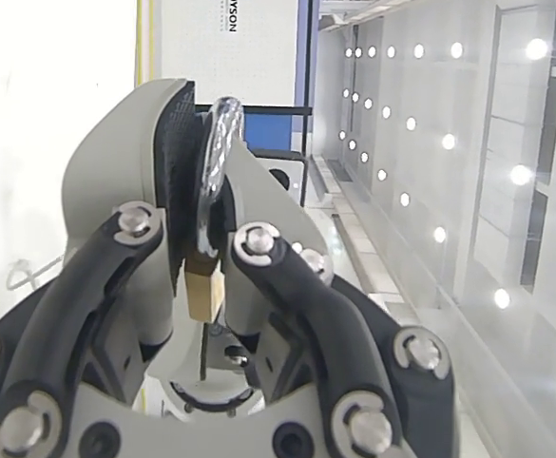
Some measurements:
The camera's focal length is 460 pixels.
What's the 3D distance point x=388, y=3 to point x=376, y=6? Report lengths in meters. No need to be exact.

0.20 m

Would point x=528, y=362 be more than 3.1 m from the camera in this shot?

Yes

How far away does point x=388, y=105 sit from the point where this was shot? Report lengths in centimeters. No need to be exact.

742 cm

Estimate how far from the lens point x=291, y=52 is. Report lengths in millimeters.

2985 mm

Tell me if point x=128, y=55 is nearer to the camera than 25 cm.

No

